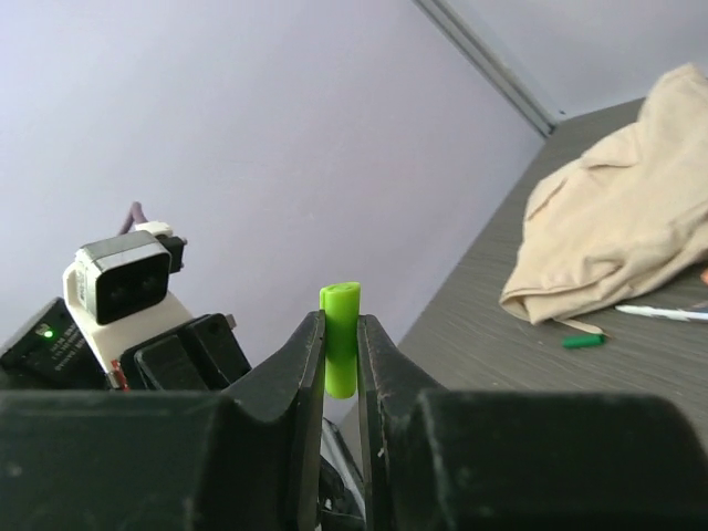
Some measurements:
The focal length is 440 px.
Point (428, 370) sits 25.8 inches from the camera.
The photo places point (587, 195) at a depth of 20.8 inches.
In this image, the depth of point (270, 257) is roughly 30.4 inches.
Seen from the camera, of point (374, 389) and point (493, 370) the further one is point (493, 370).
The scene depth at point (508, 258) is 26.5 inches.
